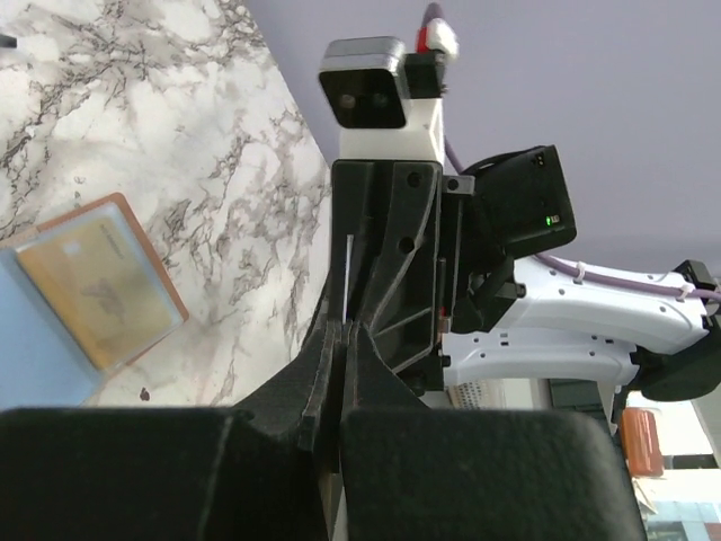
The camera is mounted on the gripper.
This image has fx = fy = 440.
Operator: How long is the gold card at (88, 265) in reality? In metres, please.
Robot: 0.094 metres
